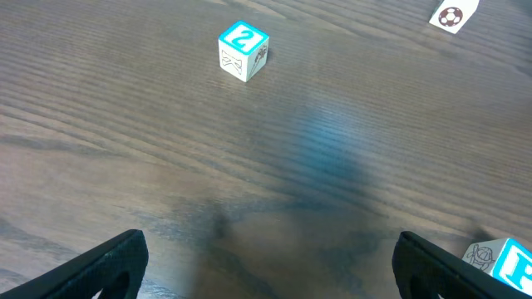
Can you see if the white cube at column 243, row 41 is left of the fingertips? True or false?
true
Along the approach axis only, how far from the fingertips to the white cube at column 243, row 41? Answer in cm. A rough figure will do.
15
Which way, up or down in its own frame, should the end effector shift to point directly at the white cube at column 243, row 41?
up
